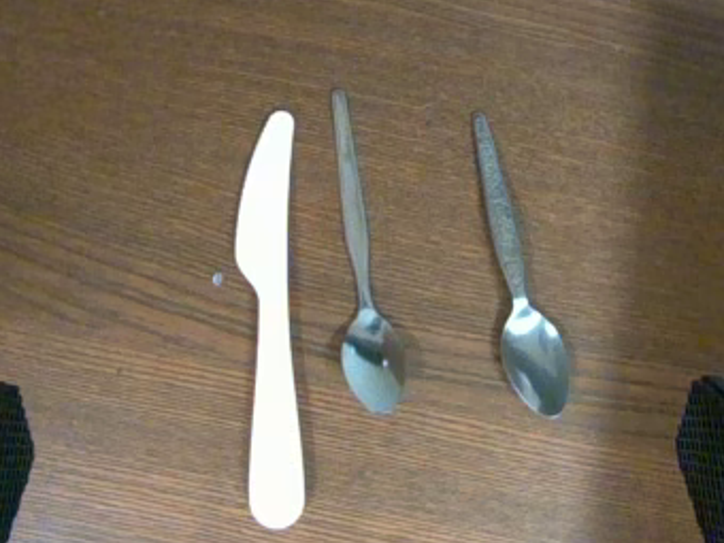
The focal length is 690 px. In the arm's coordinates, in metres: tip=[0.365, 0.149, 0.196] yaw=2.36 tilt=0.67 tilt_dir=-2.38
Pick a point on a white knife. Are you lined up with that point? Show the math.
White knife: at (260, 228)
Where the gripper would land, going straight down: (346, 354)
Gap right in the picture: about -0.038 m
Gap up in the picture: about 0.054 m
Picture right, in the arm's axes = (cos(yaw), sin(yaw)) = (cos(2.36), sin(2.36)) = (-0.710, 0.704)
Picture up, in the arm's axes = (-sin(yaw), cos(yaw)) = (-0.704, -0.710)
Move = gap right * picture right + gap up * picture up = -0.038 * (-0.710, 0.704) + 0.054 * (-0.704, -0.710) = (-0.011, -0.065) m
Goal = tip + move = (0.365, 0.149) + (-0.011, -0.065) = (0.354, 0.084) m
Length of the move = sqrt((-0.011)^2 + (-0.065)^2) = 0.066 m
Lined up (within 0.02 m)? 0.066 >= 0.02, so no
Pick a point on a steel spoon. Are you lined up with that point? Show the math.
Steel spoon: at (535, 354)
Where the gripper would land, going straight down: (346, 354)
Gap right in the picture: about 0.081 m
Gap up in the picture: about 0.000 m
Picture right, in the arm's axes = (cos(yaw), sin(yaw)) = (cos(2.36), sin(2.36)) = (-0.710, 0.704)
Picture up, in the arm's axes = (-sin(yaw), cos(yaw)) = (-0.704, -0.710)
Move = gap right * picture right + gap up * picture up = 0.081 * (-0.710, 0.704) + 0.000 * (-0.704, -0.710) = (-0.058, 0.057) m
Goal = tip + move = (0.365, 0.149) + (-0.058, 0.057) = (0.307, 0.206) m
Length of the move = sqrt((-0.058)^2 + 0.057^2) = 0.081 m
Lined up (within 0.02 m)? 0.081 >= 0.02, so no
